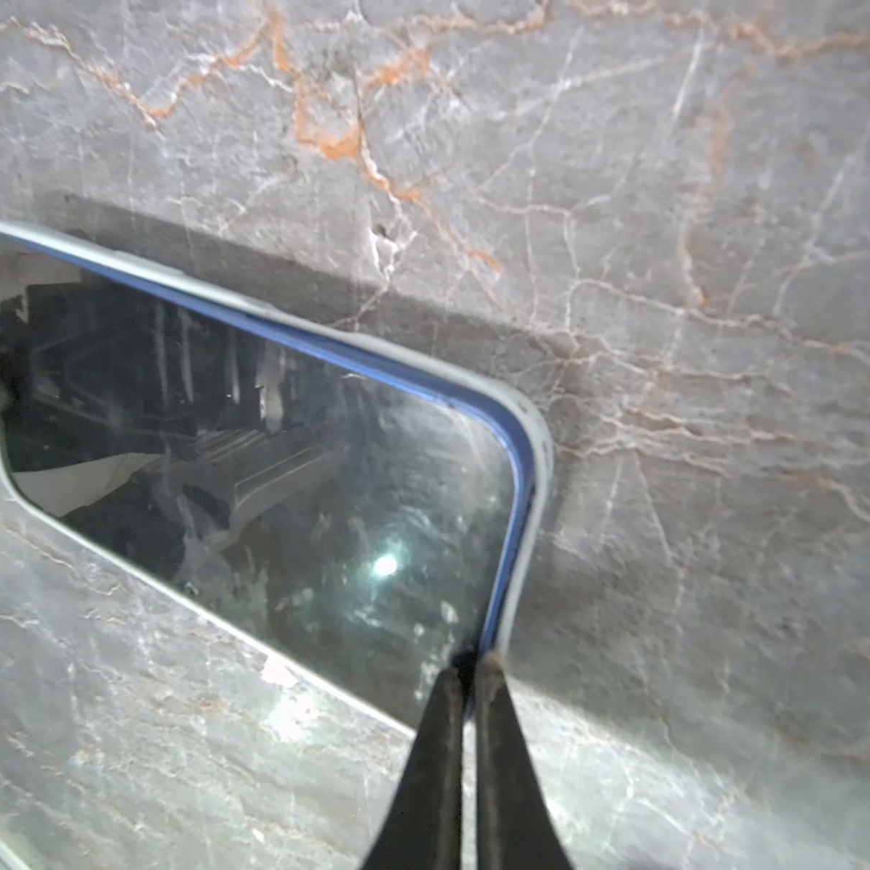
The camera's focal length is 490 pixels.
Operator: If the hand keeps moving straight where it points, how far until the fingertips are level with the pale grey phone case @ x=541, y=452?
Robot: approximately 15 mm
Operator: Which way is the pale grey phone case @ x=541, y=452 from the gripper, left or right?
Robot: right
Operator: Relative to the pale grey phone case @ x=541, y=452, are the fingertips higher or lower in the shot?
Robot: lower
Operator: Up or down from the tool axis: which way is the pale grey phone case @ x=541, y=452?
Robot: up
